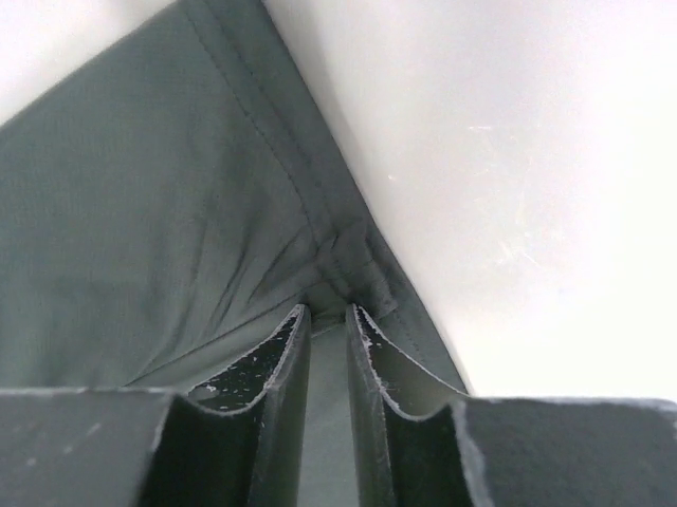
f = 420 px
What depth does the camera see the shirt at pixel (138,211) at?
A) 27 cm
B) 15 cm
C) 4 cm
D) 8 cm
Answer: B
From the shirt at pixel (138,211), how far is the point at (266,115)?
A) 6 cm
B) 4 cm
Answer: A
How far into the scene is the point at (463,280), counting from the camera?
A) 9 cm
B) 15 cm
Answer: B
Please report the distance between the lens and the point at (266,115).
A) 7 cm
B) 13 cm
Answer: B
So how far away from us is the point at (403,180) in this picture?
A) 19 cm
B) 7 cm
C) 10 cm
D) 14 cm
Answer: D
Compute the depth of the point at (370,24) in camera coordinates.
A) 3 cm
B) 12 cm
C) 4 cm
D) 7 cm
Answer: B
